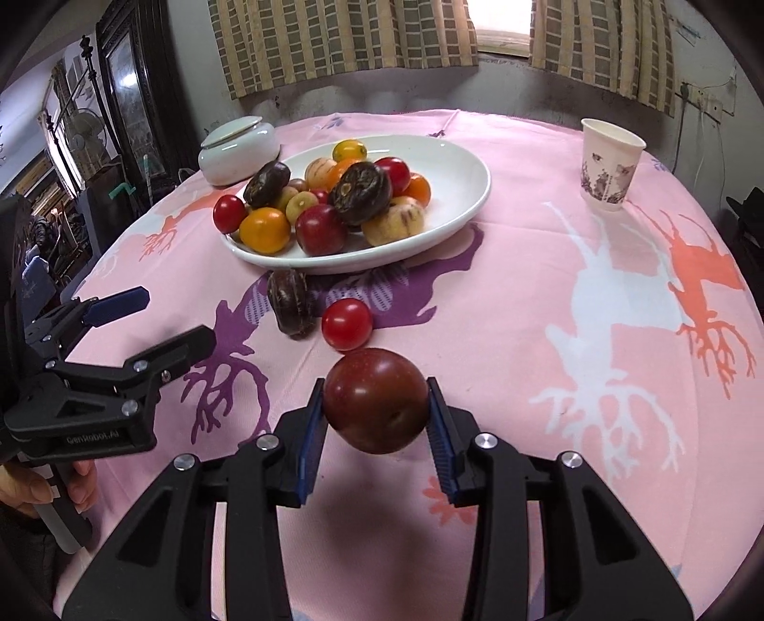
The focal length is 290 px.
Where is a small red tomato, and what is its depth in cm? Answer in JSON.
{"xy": [229, 212], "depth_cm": 20.5}
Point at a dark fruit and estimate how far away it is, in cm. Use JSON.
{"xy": [375, 391], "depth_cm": 9.2}
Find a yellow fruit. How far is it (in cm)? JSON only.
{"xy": [263, 231], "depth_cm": 20.9}
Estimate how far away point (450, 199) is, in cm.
24.6
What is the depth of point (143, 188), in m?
1.121
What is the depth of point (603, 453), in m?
0.103
